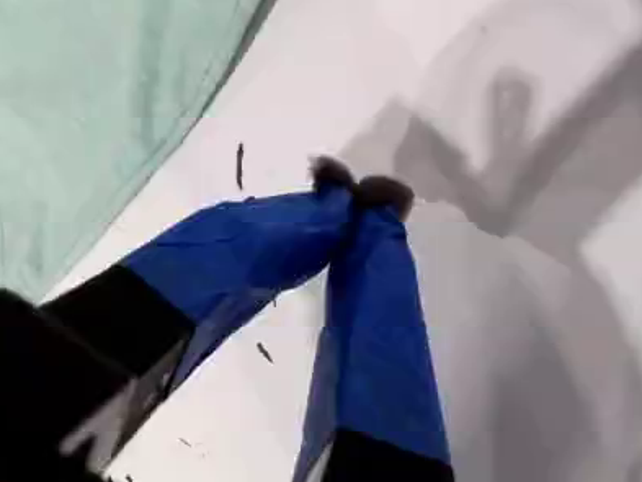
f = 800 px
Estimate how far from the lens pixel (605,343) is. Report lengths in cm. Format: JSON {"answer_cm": 14.8}
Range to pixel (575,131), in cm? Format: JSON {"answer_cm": 14.3}
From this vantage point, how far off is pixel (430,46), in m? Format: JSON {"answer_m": 0.158}
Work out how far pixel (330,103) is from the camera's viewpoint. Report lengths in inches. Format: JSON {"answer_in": 6.9}
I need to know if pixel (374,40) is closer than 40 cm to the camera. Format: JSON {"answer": true}
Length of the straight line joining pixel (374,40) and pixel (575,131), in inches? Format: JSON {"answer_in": 1.8}
